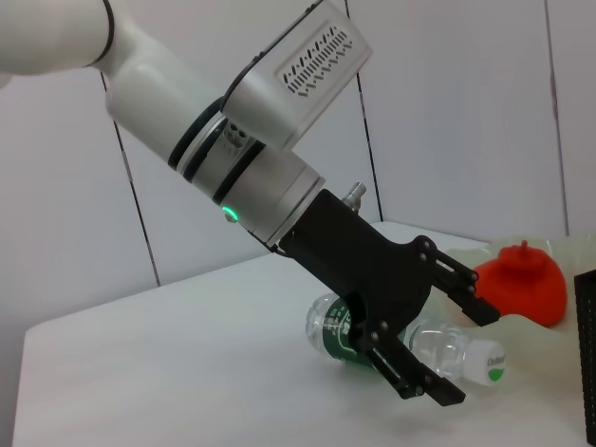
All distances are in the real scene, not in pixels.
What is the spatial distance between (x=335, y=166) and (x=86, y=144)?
1.302ft

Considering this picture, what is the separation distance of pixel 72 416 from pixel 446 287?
0.365 metres

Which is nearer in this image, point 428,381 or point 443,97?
point 428,381

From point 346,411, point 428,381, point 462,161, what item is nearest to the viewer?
point 428,381

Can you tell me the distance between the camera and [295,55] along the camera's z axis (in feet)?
1.021

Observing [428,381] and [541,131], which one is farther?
[541,131]

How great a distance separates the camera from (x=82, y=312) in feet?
2.788

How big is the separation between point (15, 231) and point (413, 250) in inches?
25.85

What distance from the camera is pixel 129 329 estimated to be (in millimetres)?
735

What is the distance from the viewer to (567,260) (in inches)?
22.47

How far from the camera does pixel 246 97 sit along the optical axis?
0.303 metres

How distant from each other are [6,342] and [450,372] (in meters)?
0.685

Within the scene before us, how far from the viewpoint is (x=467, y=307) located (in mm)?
422

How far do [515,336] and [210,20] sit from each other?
0.637 metres

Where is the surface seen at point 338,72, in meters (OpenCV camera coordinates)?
(0.022, -0.084, 0.319)

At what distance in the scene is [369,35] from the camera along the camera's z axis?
0.914 m

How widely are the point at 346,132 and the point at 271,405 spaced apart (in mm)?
594

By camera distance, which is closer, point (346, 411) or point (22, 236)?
point (346, 411)

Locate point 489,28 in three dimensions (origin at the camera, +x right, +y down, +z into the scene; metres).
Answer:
(0.228, -0.232, 0.690)

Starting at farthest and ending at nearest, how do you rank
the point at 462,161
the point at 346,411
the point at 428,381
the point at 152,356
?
1. the point at 462,161
2. the point at 152,356
3. the point at 346,411
4. the point at 428,381

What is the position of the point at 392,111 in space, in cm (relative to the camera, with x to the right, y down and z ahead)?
(15.0, -17.8, 91.4)

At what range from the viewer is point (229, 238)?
0.941 metres

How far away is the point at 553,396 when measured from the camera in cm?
42.0
